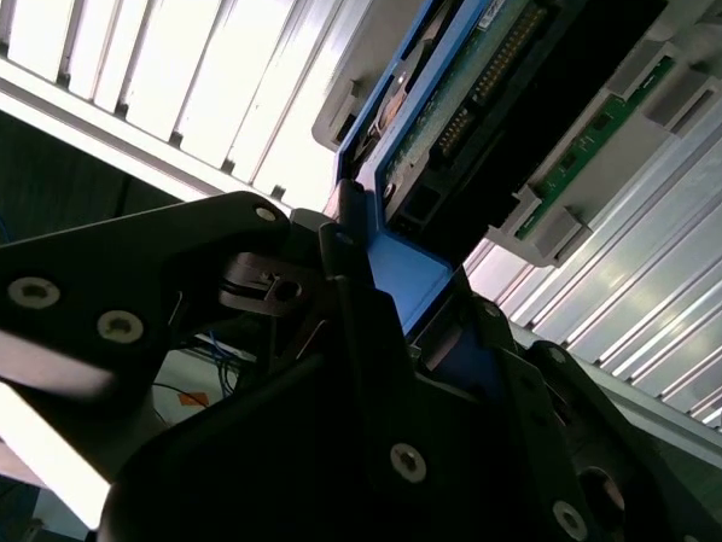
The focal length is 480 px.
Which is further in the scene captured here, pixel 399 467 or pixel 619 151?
pixel 619 151

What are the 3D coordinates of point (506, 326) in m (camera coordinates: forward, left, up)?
(0.123, -0.037, -0.014)

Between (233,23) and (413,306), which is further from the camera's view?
(233,23)

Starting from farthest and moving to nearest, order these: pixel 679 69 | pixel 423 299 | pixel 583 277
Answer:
1. pixel 583 277
2. pixel 679 69
3. pixel 423 299

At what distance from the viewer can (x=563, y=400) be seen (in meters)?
0.114

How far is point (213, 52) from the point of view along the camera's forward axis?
0.301 m

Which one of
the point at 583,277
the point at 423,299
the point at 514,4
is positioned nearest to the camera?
the point at 514,4

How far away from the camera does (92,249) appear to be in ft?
0.259

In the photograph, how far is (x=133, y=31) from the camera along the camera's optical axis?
0.295 metres

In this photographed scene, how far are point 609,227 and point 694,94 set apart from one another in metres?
0.105

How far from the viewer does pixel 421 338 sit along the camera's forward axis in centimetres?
13.6

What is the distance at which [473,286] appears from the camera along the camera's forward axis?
387mm

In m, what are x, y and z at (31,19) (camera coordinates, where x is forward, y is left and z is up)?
(0.291, 0.206, 0.157)

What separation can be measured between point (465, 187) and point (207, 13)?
24.9 centimetres

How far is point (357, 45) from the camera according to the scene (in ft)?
0.955

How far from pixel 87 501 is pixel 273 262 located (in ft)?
0.183

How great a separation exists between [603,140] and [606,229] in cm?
8.9

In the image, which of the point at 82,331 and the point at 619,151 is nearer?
the point at 82,331

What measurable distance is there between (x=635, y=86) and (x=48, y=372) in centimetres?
32.2

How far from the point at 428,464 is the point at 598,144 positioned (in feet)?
0.944

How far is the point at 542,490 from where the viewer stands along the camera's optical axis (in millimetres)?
72

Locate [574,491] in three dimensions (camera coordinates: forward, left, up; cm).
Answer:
(7.5, -3.3, -3.5)

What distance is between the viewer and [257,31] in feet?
0.965
